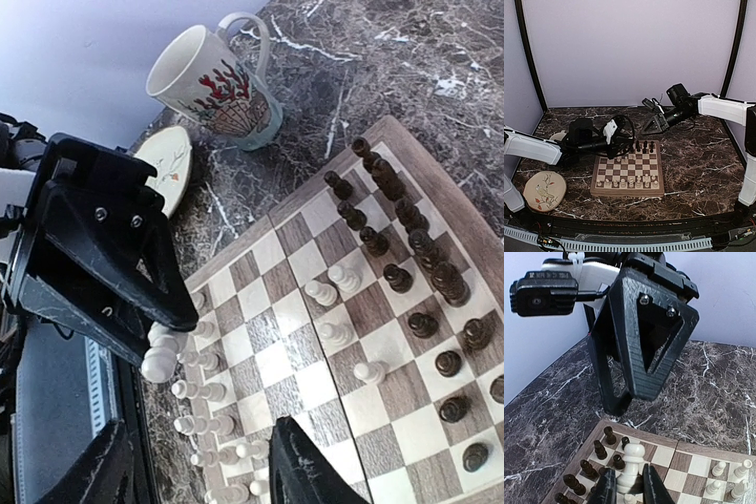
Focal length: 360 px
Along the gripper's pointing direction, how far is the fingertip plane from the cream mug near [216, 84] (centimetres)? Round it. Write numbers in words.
thirty centimetres
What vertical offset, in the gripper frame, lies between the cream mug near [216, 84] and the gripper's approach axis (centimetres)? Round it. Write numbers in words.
up by ten centimetres
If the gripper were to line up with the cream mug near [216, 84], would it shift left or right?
right
